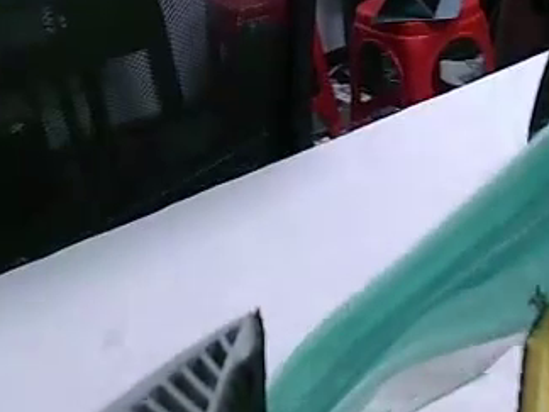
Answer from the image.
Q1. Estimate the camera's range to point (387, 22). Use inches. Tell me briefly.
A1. It's 66.0 in away.

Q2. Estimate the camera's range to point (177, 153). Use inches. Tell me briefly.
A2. It's 29.4 in away.

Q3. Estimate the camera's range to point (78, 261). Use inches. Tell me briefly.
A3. It's 20.5 in away.

